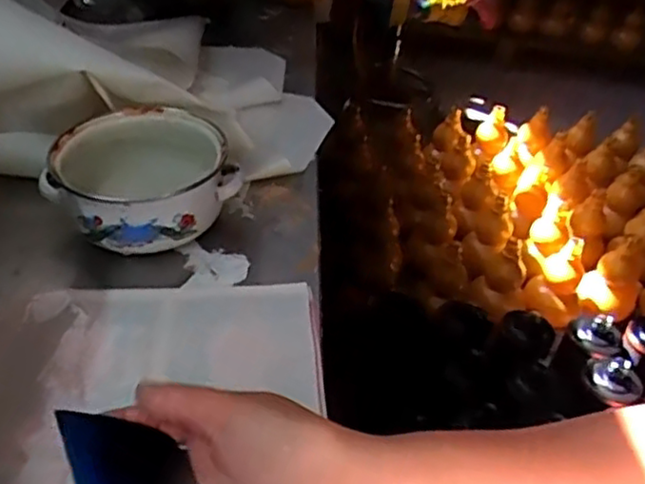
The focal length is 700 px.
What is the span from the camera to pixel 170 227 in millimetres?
530

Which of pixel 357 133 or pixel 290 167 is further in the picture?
pixel 357 133

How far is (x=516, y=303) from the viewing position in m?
1.170

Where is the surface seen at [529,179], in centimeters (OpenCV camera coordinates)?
(43.5, -13.2, 147.0)

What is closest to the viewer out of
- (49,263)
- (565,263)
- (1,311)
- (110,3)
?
(1,311)

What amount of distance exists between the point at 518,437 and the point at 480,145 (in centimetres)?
129.6

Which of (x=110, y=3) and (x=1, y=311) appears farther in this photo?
(x=110, y=3)

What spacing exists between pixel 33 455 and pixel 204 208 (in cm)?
22.3

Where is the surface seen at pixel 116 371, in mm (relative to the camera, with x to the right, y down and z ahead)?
(-135, 85, 457)

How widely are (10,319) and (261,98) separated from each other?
36.5 centimetres

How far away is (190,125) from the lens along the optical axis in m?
0.595

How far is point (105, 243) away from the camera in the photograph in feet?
1.746

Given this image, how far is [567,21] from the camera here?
7.040ft

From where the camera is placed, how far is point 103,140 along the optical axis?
59.3 cm

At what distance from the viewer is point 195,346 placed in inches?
18.94

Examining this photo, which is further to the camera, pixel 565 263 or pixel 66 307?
pixel 565 263

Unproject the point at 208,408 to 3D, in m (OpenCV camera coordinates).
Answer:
(-0.051, 0.075, 0.314)

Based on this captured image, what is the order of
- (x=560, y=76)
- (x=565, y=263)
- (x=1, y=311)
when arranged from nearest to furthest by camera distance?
(x=1, y=311) < (x=565, y=263) < (x=560, y=76)

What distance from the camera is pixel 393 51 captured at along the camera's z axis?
6.388ft

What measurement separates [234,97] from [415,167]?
0.703m

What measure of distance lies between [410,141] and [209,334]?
98.8 cm

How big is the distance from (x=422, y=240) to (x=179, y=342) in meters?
0.832

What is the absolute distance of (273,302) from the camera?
1.689 ft
